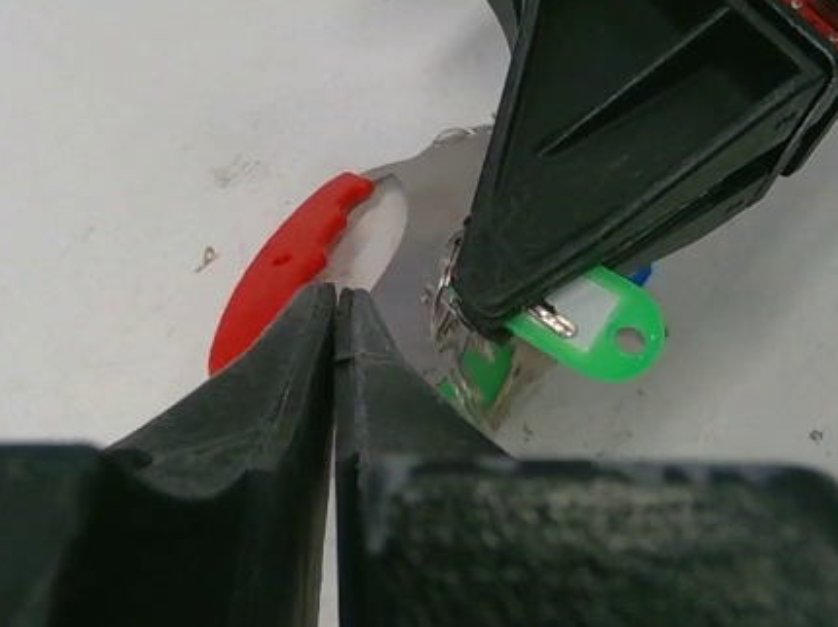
Operator: is the green-tagged key near (597, 322) thinner than 12 mm across
(Y/N)
Robot: N.
